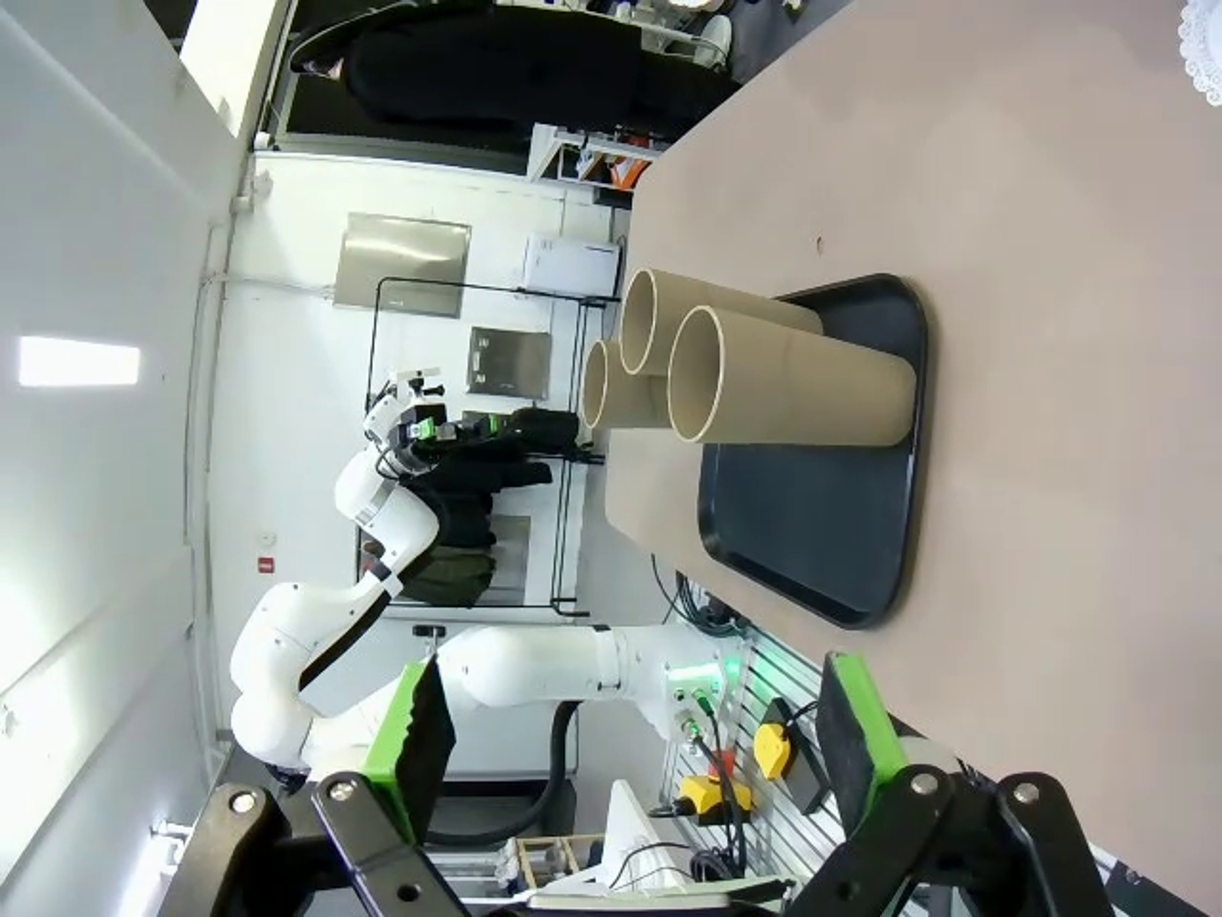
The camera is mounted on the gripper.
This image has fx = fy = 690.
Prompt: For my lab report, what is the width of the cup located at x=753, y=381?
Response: 71 mm

